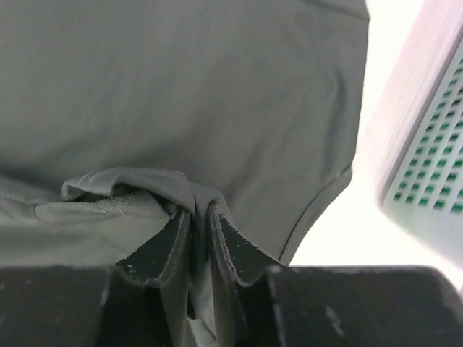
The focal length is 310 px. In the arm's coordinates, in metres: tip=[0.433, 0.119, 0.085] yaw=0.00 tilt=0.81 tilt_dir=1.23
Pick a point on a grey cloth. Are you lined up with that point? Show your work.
Grey cloth: pixel (56, 90)
Going straight down, the gripper lands at: (199, 210)
Gap right in the picture ≈ -0.067 m
Gap up in the picture ≈ 0.062 m
Picture right, in the arm's axes = (cos(yaw), sin(yaw)) = (cos(0.00), sin(0.00)) = (1.000, 0.000)
Picture up, in the arm's axes = (-sin(yaw), cos(yaw)) = (0.000, 1.000)
Move = gap right × picture right + gap up × picture up = -0.067 × (1.000, 0.000) + 0.062 × (0.000, 1.000) = (-0.067, 0.062) m
New position = tip + move = (0.433, 0.119) + (-0.067, 0.062) = (0.366, 0.181) m
Distance to move = √((-0.067)² + 0.062²) = 0.091 m
Lined up (within 0.02 m)? 0.091 ≥ 0.02, so no
